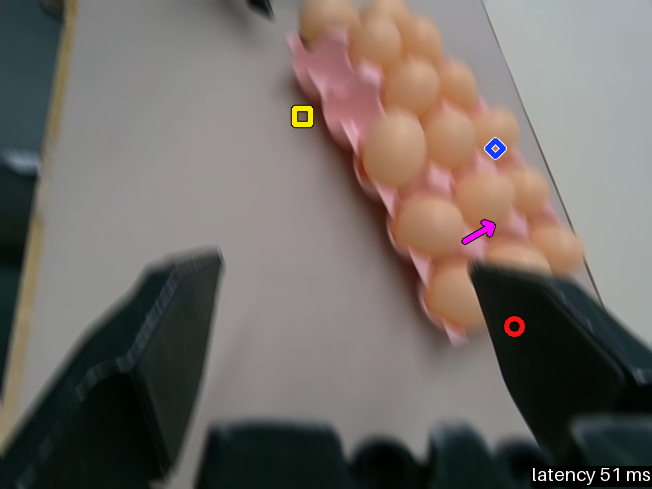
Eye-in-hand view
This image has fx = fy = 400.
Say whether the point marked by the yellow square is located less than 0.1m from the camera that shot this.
No

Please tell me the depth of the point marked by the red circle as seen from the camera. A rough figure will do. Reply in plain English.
The point marked by the red circle sits about 0.08m away.

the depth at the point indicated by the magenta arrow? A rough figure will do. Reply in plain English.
About 0.26m from the camera.

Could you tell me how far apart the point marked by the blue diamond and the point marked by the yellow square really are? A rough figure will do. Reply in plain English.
Roughly 0.14m.

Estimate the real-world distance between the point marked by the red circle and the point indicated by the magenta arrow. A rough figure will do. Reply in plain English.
They're about 0.19m apart.

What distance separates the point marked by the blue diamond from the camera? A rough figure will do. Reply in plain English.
0.29m.

